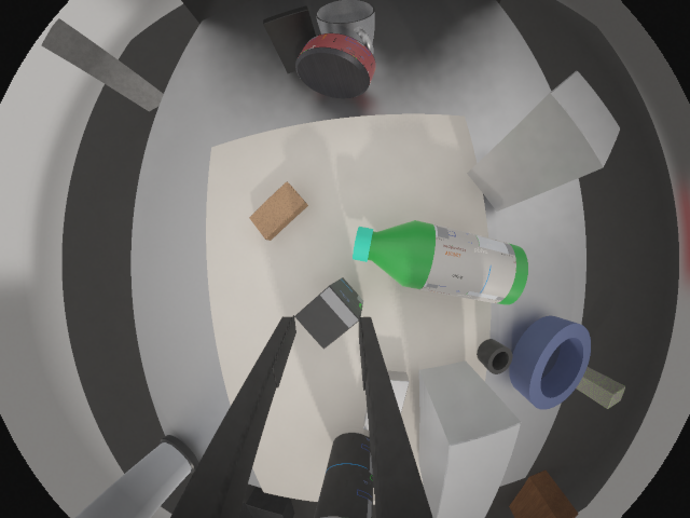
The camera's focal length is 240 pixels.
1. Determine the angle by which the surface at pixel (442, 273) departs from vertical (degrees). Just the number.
66
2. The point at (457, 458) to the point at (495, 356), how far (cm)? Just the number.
14.5
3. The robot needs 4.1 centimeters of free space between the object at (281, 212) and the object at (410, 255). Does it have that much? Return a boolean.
True
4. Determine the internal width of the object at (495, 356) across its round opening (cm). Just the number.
2.1
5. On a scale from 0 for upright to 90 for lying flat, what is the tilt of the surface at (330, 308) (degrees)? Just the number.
90
